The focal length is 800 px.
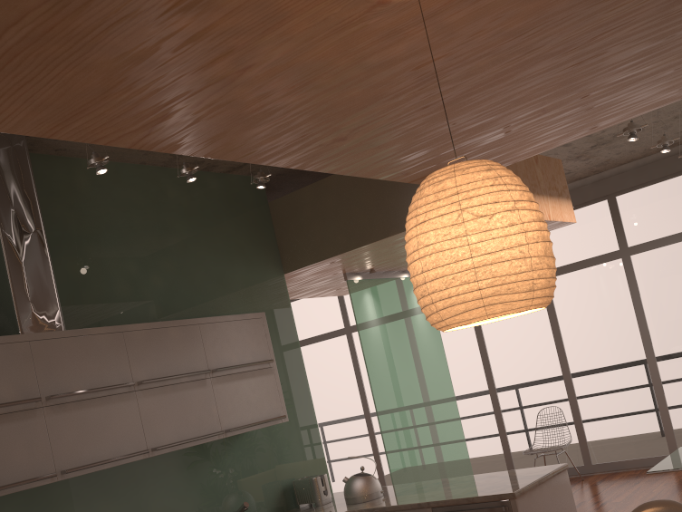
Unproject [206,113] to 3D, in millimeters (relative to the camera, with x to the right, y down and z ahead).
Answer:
(-505, -533, 3120)

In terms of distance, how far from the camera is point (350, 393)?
11.4m

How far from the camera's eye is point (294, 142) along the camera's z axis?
3.69m

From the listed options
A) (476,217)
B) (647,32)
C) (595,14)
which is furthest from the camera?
(647,32)

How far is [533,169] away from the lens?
6530 mm

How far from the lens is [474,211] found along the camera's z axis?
2109 mm

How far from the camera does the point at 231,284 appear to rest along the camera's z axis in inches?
226

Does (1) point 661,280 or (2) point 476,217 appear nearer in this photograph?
(2) point 476,217

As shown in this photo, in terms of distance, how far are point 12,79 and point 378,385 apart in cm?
478

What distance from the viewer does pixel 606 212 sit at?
29.9 ft

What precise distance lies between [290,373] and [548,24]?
11.8 feet

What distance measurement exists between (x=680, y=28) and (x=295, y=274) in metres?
3.63

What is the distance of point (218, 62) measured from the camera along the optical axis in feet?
8.89

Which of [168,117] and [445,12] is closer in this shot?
[445,12]

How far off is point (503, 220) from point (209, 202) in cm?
396

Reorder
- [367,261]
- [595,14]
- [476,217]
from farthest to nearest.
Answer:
1. [367,261]
2. [595,14]
3. [476,217]

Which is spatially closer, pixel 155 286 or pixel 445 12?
pixel 445 12

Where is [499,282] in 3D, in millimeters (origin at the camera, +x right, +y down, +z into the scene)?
(413, 68, 2071)

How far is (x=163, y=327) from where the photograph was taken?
184 inches

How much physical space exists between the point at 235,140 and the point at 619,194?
6588mm

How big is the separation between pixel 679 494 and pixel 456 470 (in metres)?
2.08

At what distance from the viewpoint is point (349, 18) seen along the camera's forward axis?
2.60m

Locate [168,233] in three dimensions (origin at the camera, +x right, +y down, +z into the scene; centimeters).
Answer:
(-115, -15, 543)
